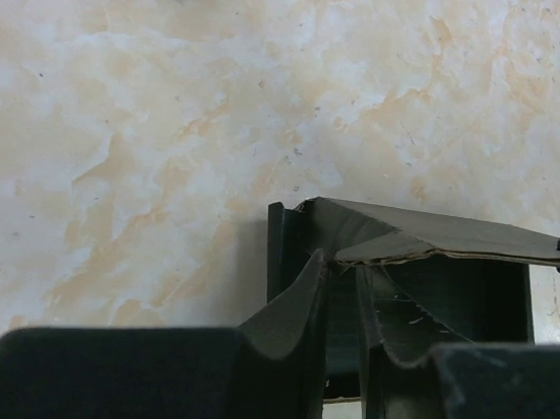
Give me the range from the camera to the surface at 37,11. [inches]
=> 8.0 inches.
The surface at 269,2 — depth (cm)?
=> 23.8 centimetres.
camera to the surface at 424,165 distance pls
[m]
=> 0.247 metres.
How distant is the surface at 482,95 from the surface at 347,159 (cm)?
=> 11.5 centimetres.
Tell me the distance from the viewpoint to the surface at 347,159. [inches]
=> 9.1 inches.
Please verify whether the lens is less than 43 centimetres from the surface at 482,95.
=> Yes.
